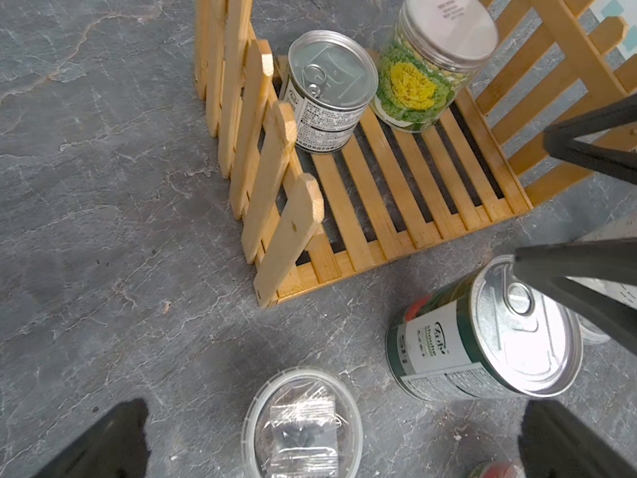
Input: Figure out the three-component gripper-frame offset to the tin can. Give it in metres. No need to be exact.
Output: left 0.00 m, up 0.02 m, forward 0.24 m
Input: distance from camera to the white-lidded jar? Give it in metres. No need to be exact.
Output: approx. 0.31 m
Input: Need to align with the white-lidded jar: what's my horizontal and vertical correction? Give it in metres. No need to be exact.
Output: right 0.08 m, up 0.04 m
